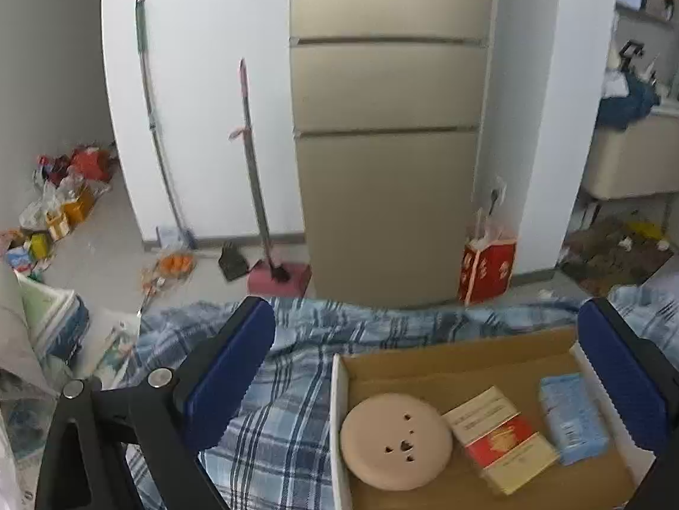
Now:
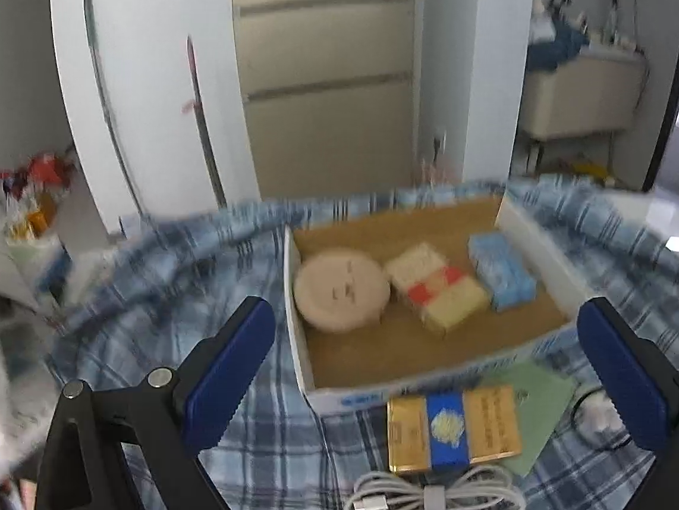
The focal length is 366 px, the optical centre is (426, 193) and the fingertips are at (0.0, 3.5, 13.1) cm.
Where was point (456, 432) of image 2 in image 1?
out of view
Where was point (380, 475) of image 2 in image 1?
out of view
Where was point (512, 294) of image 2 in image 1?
[583, 451]
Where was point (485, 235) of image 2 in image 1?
[559, 378]
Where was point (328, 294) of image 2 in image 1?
[381, 449]
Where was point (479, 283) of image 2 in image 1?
[548, 439]
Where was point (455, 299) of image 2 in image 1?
[522, 461]
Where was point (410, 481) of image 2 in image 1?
out of view
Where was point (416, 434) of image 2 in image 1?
out of view
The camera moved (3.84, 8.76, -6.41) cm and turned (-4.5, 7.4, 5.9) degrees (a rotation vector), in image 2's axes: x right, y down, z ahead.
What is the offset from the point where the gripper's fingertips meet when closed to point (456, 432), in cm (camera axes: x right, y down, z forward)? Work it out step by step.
Match in image 1: out of view, so can't triangulate
Depth: about 20.2 cm
Right of the camera: about 2.0 cm
Down from the camera: about 15.6 cm
From the fingertips = (right, down, depth) - fingertips = (2.0, 15.6, 20.2) - (0.0, 3.5, 13.1) = (2.0, 12.1, 7.1) cm
Is that point where the fingertips would close? no
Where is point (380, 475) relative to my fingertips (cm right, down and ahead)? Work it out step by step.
Match in image 1: out of view, so can't triangulate
Depth: about 18.8 cm
Right of the camera: about -3.0 cm
Down from the camera: about 18.7 cm
From the fingertips = (right, down, depth) - fingertips = (-3.0, 18.7, 18.8) - (0.0, 3.5, 13.1) = (-3.0, 15.2, 5.7) cm
Is that point where the fingertips would close? no
